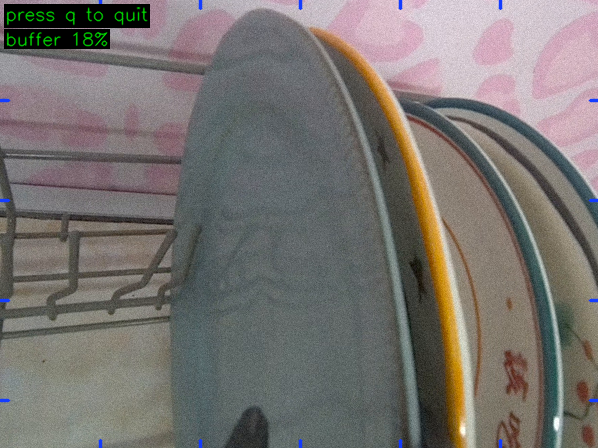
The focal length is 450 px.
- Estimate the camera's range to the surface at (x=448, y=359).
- Around 86 millimetres
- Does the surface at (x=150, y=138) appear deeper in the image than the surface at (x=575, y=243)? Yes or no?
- Yes
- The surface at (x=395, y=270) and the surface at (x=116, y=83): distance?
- Around 257 millimetres
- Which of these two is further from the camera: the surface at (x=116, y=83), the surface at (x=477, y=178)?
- The surface at (x=116, y=83)
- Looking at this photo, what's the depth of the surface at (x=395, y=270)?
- Around 91 millimetres
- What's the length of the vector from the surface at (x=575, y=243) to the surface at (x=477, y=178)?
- Around 36 millimetres
